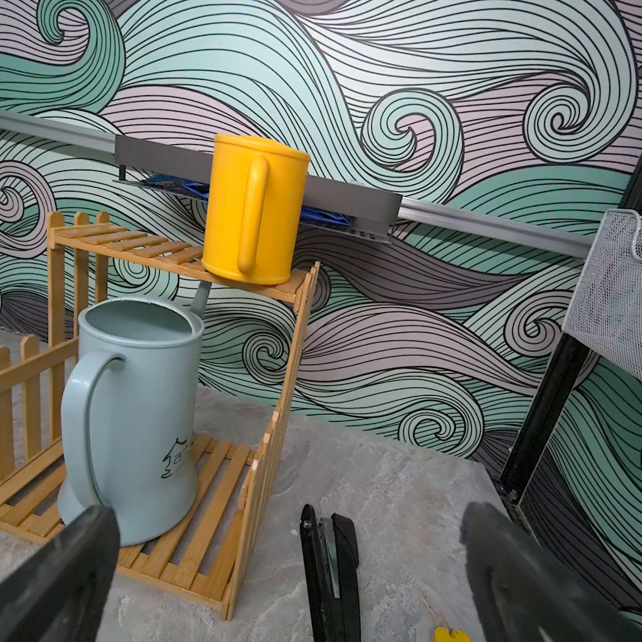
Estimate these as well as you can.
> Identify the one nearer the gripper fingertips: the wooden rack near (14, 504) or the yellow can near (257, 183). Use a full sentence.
Of the yellow can near (257, 183) and the wooden rack near (14, 504), the fingertips are closer to the yellow can.
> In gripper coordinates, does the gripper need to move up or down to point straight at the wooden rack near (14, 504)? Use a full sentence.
To aim directly at the wooden rack near (14, 504), the end effector must shift, in its own frame, down.
